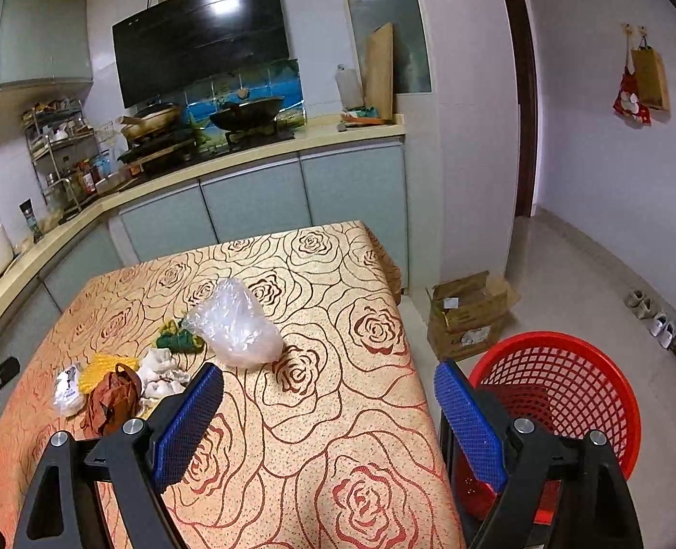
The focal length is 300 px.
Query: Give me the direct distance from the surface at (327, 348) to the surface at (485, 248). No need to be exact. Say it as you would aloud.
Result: Ninety-one centimetres
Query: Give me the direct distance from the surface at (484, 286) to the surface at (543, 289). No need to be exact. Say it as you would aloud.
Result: Fifty-seven centimetres
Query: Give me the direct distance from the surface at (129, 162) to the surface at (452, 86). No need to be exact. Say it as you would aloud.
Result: One hundred twenty-one centimetres
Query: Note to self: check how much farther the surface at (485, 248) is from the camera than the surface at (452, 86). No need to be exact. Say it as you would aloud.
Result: Thirty-three centimetres
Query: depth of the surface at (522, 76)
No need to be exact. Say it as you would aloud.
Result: One hundred forty-one centimetres
